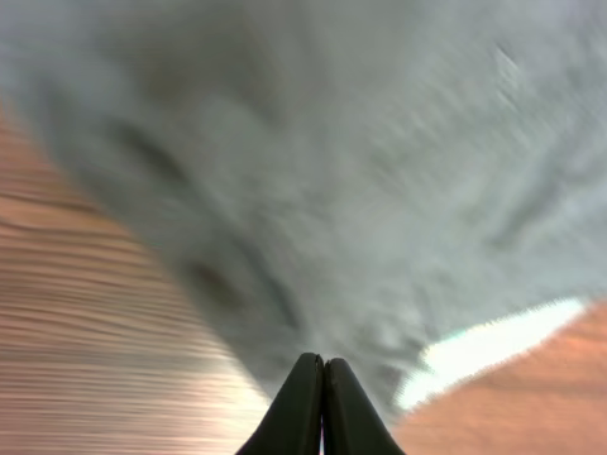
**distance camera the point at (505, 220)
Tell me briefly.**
Maybe 8.3in.

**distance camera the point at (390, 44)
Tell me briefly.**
Maybe 7.1in.

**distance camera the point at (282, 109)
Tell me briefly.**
Maybe 7.2in.

